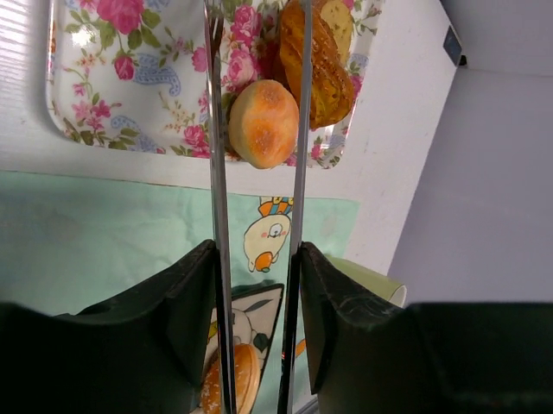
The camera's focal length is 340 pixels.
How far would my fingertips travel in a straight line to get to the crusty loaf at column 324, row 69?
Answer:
About 16.6 centimeters
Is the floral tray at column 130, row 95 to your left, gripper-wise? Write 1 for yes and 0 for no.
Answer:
1
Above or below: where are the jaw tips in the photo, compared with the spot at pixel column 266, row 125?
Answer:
Below
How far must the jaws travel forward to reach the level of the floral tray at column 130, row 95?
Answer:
About 10.1 centimeters
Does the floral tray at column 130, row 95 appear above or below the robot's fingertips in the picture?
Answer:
Above
